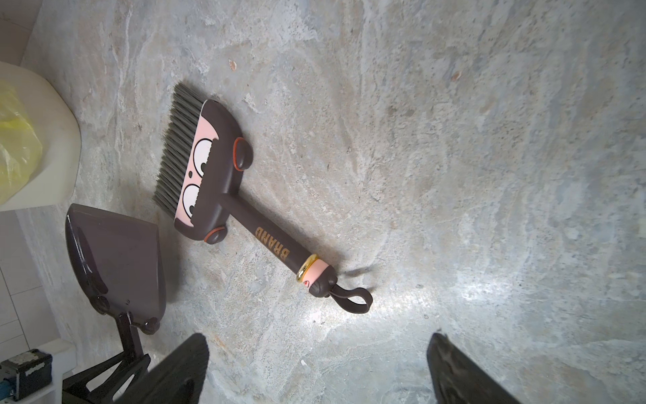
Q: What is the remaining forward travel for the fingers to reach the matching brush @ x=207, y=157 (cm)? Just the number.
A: 18.7
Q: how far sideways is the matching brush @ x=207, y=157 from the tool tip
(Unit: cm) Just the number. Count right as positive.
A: -11.0
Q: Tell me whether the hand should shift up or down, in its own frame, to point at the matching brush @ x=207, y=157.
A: up
